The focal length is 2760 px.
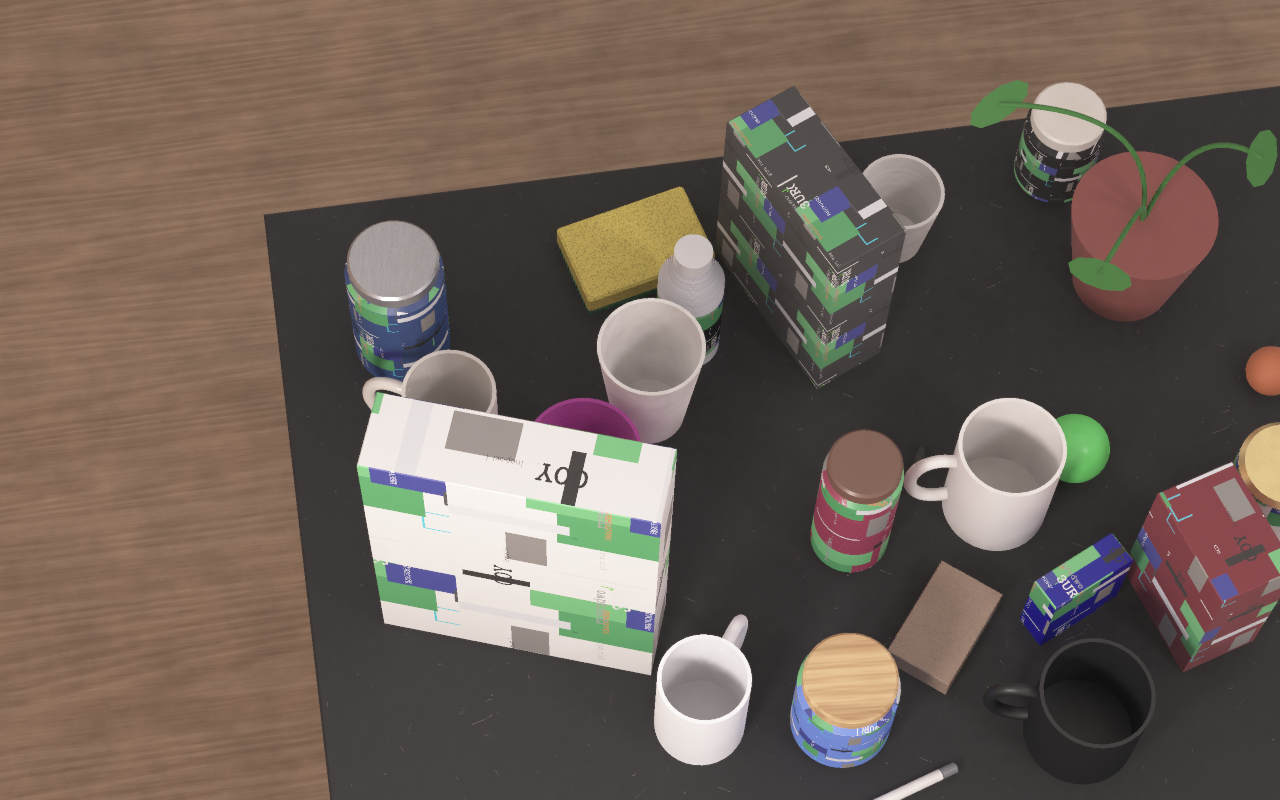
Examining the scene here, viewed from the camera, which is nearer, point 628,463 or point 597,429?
point 628,463

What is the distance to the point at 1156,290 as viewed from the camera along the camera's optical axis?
2.19 meters

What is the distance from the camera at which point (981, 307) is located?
2.26 metres

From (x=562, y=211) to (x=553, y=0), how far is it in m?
0.99

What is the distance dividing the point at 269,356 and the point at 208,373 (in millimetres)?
69

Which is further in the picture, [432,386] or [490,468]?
[432,386]

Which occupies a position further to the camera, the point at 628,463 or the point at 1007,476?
the point at 1007,476

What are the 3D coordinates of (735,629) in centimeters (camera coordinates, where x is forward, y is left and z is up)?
(204.9, -7.1, -17.0)

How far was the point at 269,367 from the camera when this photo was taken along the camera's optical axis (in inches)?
118.92

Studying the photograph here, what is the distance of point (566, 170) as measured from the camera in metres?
3.14

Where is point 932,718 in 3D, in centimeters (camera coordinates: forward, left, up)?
(211.0, -22.3, -24.3)

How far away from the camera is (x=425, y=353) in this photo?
85.92 inches

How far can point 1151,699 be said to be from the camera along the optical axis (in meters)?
2.03

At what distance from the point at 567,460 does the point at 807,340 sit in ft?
1.23

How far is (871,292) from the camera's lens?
2.12 m

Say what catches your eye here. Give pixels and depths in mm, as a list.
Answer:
- cup [651, 363]: 2206 mm
- mug [703, 696]: 2110 mm

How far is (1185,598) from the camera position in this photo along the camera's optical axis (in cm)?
206.3

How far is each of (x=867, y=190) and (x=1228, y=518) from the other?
36.0 centimetres
